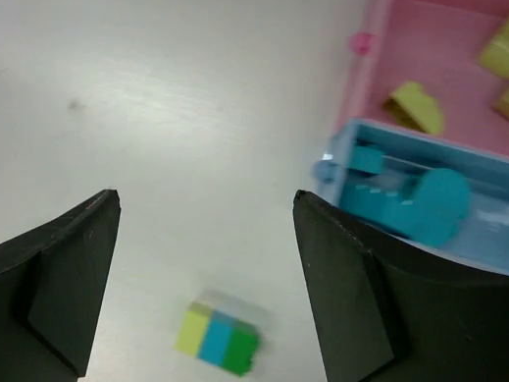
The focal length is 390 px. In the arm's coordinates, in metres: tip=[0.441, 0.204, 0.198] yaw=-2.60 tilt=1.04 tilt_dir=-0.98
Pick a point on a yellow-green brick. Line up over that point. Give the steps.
Yellow-green brick: at (198, 315)
Going straight down, the gripper lands at: (228, 209)
Offset right in the picture ≈ -0.023 m
Offset up in the picture ≈ -0.082 m
Picture right, in the arm's axes = (cos(yaw), sin(yaw)) = (cos(-2.60), sin(-2.60)) = (-0.857, -0.516)
Picture up, in the arm's axes = (-sin(yaw), cos(yaw)) = (0.516, -0.857)
Move = offset right × picture right + offset up × picture up = -0.023 × (-0.857, -0.516) + (-0.082) × (0.516, -0.857) = (-0.023, 0.082) m
New position = tip + move = (0.441, 0.204) + (-0.023, 0.082) = (0.418, 0.286) m
Length of the move = √((-0.023)² + 0.082²) = 0.085 m
Lined up already (within 0.02 m)? 0.085 ≥ 0.02, so no
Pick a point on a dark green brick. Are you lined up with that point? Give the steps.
Dark green brick: at (243, 345)
Going straight down, the gripper lands at: (228, 209)
Offset right in the picture ≈ 0.011 m
Offset up in the picture ≈ -0.102 m
Picture right, in the arm's axes = (cos(yaw), sin(yaw)) = (cos(-2.60), sin(-2.60)) = (-0.857, -0.516)
Picture up, in the arm's axes = (-sin(yaw), cos(yaw)) = (0.516, -0.857)
Move = offset right × picture right + offset up × picture up = 0.011 × (-0.857, -0.516) + (-0.102) × (0.516, -0.857) = (-0.062, 0.082) m
New position = tip + move = (0.441, 0.204) + (-0.062, 0.082) = (0.379, 0.286) m
Length of the move = √((-0.062)² + 0.082²) = 0.103 m
Lined up (within 0.02 m)? 0.103 ≥ 0.02, so no
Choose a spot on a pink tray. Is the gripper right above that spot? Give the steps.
Pink tray: at (439, 1)
Going straight down, the gripper lands at: (228, 209)
Offset right in the picture ≈ 0.194 m
Offset up in the picture ≈ 0.183 m
Picture right, in the arm's axes = (cos(yaw), sin(yaw)) = (cos(-2.60), sin(-2.60)) = (-0.857, -0.516)
Picture up, in the arm's axes = (-sin(yaw), cos(yaw)) = (0.516, -0.857)
Move = offset right × picture right + offset up × picture up = 0.194 × (-0.857, -0.516) + 0.183 × (0.516, -0.857) = (-0.072, -0.257) m
New position = tip + move = (0.441, 0.204) + (-0.072, -0.257) = (0.369, -0.053) m
Length of the move = √((-0.072)² + (-0.257)²) = 0.267 m
Lined up (within 0.02 m)? 0.267 ≥ 0.02, so no
